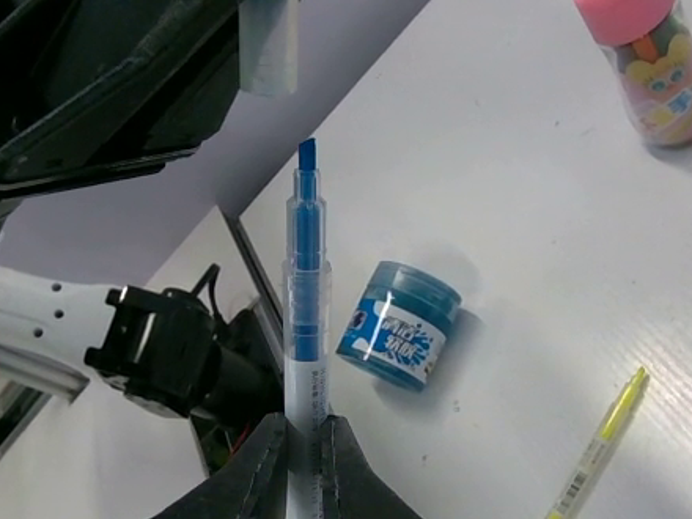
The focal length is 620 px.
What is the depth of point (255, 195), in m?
0.742
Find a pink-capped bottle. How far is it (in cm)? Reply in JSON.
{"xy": [633, 16], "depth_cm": 30.0}
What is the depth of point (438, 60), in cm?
57.1
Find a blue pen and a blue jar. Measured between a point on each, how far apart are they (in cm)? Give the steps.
Blue pen: pixel (307, 268), depth: about 12.6 cm
Blue jar: pixel (401, 324), depth: about 39.4 cm
Offset across the image: about 5.0 cm
Depth offset = 39.4 - 12.6 = 26.8 cm
Straight-line distance = sqrt(offset across the image^2 + depth offset^2) = sqrt(5.0^2 + 26.8^2) = 27.3 cm
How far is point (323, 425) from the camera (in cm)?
13.8
